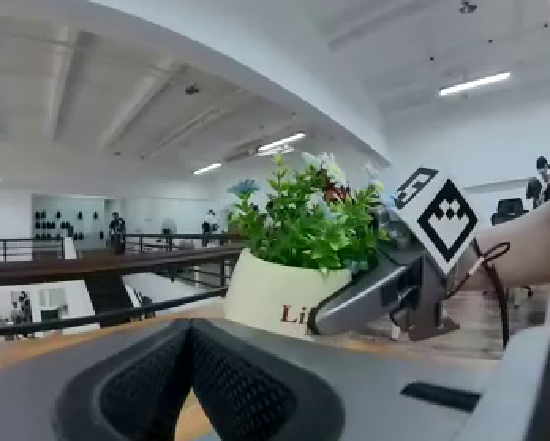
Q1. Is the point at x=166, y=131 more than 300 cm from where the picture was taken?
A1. yes

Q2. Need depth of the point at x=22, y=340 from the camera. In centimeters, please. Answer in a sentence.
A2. Relative to the camera, the point at x=22, y=340 sits at a depth of 39.4 cm.

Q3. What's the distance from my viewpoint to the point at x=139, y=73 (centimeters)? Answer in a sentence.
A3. The point at x=139, y=73 appears at a camera distance of 300.7 cm.

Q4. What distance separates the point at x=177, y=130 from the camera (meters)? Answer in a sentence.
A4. The camera sees the point at x=177, y=130 at a depth of 4.862 m.

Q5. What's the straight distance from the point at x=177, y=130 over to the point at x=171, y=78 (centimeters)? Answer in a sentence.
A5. The direct distance between the point at x=177, y=130 and the point at x=171, y=78 works out to 178.8 cm.

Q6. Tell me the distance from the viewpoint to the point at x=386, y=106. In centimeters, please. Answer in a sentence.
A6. The point at x=386, y=106 sits 492.1 cm from the camera.

